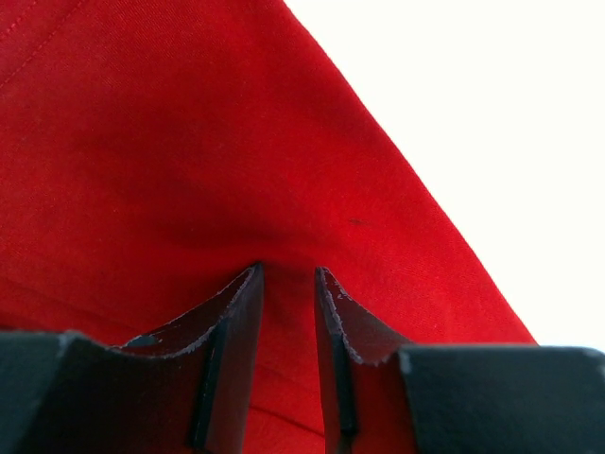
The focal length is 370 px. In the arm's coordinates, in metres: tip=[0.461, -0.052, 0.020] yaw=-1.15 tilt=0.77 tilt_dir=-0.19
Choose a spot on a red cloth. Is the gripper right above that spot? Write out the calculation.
Red cloth: at (185, 141)
Spot straight below the gripper: (277, 266)
Offset right in the image ≈ -0.032 m
Offset up in the image ≈ 0.051 m
Image right, in the arm's axes = (cos(yaw), sin(yaw)) = (cos(-1.15), sin(-1.15)) = (0.408, -0.913)
Image up, in the arm's axes = (-sin(yaw), cos(yaw)) = (0.913, 0.408)
Move = offset right × image right + offset up × image up = -0.032 × (0.408, -0.913) + 0.051 × (0.913, 0.408) = (0.034, 0.050) m
Goal = tip + move = (0.461, -0.052) + (0.034, 0.050) = (0.495, -0.002) m
Length of the move = √(0.034² + 0.050²) = 0.060 m
Lined up (within 0.02 m)? 0.060 ≥ 0.02, so no
